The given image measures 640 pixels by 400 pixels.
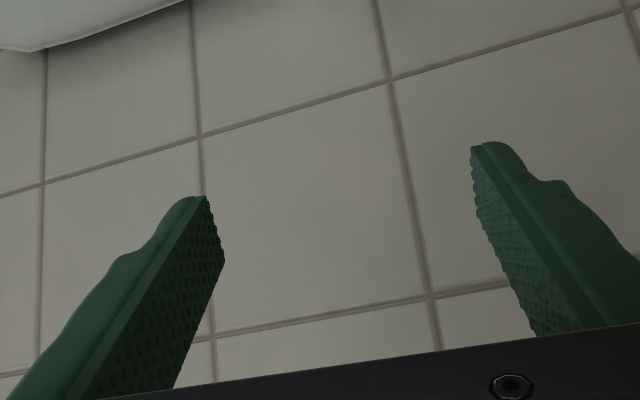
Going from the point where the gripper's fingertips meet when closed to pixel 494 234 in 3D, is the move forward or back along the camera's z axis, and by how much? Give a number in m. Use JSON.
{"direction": "back", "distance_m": 0.030}

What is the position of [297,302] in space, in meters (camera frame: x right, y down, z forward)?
(-0.015, 0.068, 0.394)

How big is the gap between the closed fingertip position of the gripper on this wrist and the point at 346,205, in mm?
215

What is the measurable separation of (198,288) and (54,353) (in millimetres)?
54

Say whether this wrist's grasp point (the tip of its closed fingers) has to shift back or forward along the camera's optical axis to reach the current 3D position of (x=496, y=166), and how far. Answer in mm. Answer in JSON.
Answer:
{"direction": "back", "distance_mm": 29}

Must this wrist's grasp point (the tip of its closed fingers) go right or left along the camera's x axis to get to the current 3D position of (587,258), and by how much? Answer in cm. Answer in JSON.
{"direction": "right", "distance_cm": 4.0}

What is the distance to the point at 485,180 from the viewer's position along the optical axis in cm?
15.4

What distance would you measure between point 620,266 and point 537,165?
276 mm

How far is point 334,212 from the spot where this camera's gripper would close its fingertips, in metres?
0.217

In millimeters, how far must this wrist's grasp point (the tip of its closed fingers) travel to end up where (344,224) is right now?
212

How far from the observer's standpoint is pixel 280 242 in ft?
1.346

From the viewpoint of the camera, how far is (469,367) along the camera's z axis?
0.070m

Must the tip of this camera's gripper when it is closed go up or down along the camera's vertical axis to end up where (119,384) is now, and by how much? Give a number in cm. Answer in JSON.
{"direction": "down", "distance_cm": 3.3}

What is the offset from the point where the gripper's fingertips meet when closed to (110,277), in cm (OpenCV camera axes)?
(-5.6, 1.6, -4.4)

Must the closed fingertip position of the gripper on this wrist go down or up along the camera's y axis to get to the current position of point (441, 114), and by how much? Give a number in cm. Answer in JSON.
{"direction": "up", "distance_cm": 5.8}

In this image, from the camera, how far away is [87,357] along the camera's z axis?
11.0 centimetres

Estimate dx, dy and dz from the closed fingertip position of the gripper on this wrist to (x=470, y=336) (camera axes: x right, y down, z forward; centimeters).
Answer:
(8.1, 7.8, 16.4)

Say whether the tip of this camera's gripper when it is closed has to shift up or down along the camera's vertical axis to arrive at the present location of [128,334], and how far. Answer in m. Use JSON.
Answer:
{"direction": "down", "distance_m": 0.025}

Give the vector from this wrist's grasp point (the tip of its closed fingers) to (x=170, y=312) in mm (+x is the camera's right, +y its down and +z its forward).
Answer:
(-42, 25, -43)

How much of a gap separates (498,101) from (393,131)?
7.0 cm
